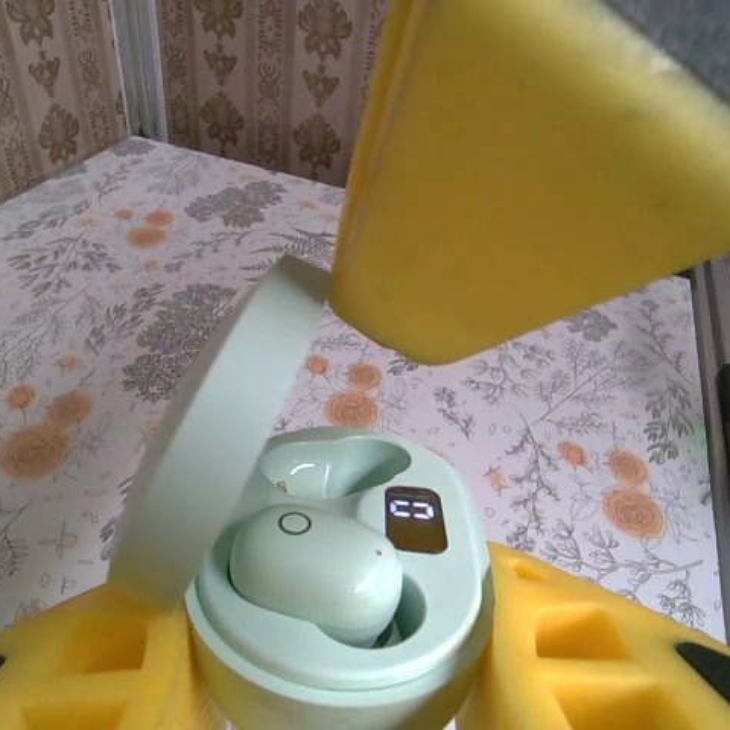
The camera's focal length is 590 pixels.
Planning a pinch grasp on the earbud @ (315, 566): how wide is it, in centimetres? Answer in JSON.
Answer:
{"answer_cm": 1.4}
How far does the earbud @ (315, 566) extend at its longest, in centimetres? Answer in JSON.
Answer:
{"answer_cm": 2.2}
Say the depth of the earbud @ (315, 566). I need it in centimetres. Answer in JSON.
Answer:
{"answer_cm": 7.1}
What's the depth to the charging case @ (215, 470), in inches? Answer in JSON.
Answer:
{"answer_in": 2.3}
